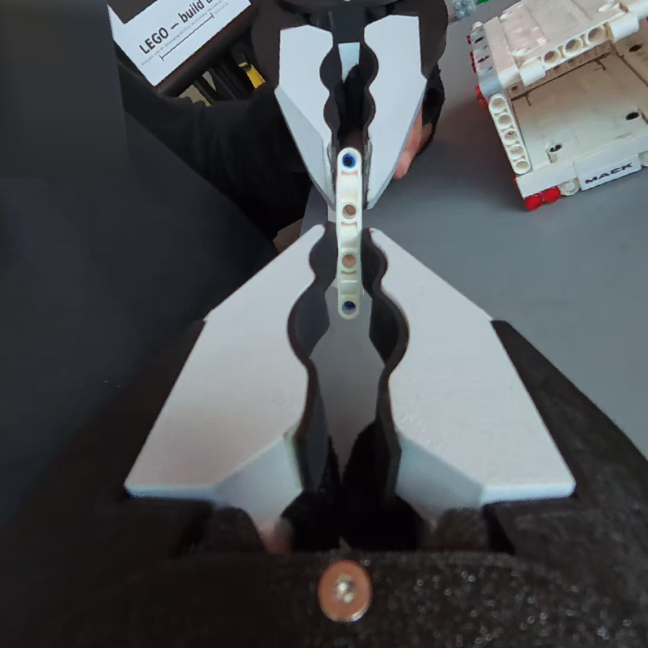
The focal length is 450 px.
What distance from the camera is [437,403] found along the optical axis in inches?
3.04

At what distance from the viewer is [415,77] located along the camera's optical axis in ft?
0.57

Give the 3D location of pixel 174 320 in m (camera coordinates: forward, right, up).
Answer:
(0.278, -0.089, 0.005)

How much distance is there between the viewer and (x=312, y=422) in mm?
76

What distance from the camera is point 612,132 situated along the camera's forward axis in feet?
0.59

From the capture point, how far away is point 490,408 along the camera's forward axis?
2.98 inches

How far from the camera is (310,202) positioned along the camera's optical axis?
0.34 metres

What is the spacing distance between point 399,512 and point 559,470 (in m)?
0.11

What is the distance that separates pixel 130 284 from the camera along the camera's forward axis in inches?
10.46

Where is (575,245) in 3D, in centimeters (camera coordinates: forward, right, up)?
(18.2, 10.7, 3.4)

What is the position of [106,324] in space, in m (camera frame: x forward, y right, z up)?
(0.247, -0.114, 0.002)

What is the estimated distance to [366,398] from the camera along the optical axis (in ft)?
0.67

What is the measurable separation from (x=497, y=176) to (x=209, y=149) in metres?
0.28

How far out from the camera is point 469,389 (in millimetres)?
79

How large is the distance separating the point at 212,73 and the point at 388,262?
62.2 centimetres
